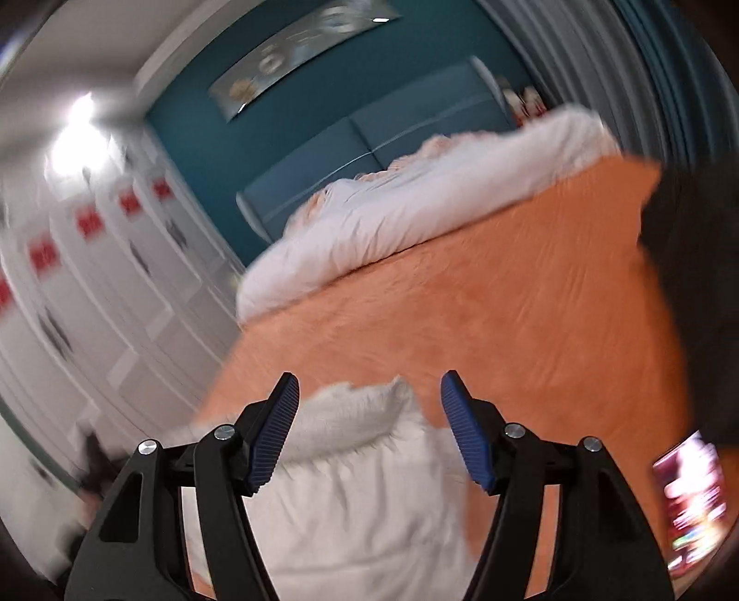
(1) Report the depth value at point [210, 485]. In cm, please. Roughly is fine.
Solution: 5 cm
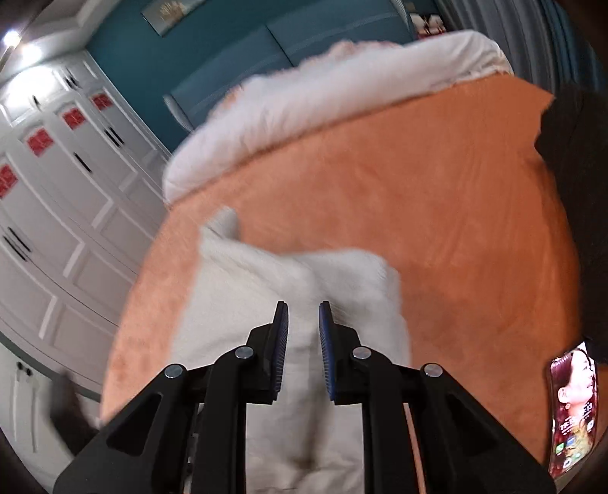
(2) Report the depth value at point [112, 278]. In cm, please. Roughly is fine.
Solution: 111 cm
